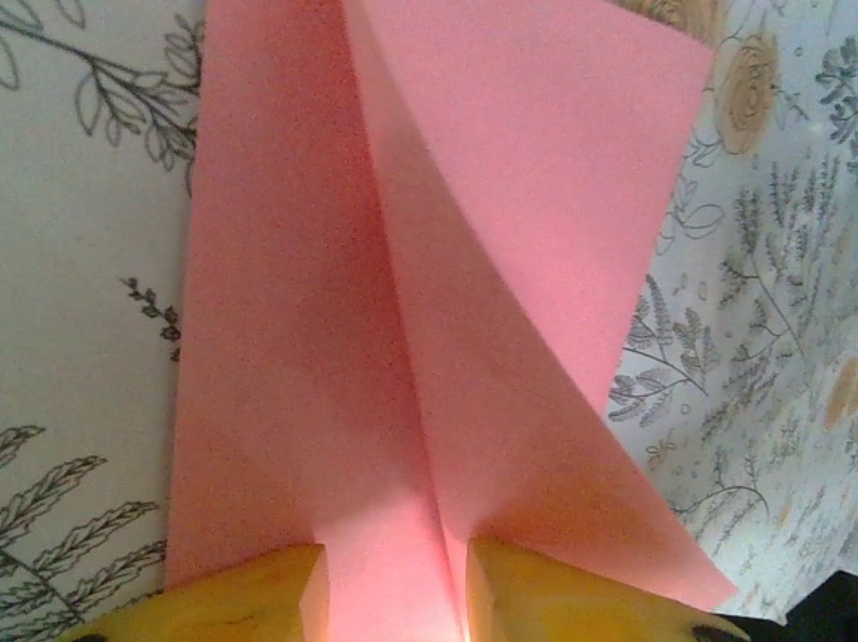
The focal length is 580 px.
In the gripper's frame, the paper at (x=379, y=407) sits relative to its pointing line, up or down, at 1.0 inches up.
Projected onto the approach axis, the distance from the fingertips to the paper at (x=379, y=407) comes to 0.4 inches.
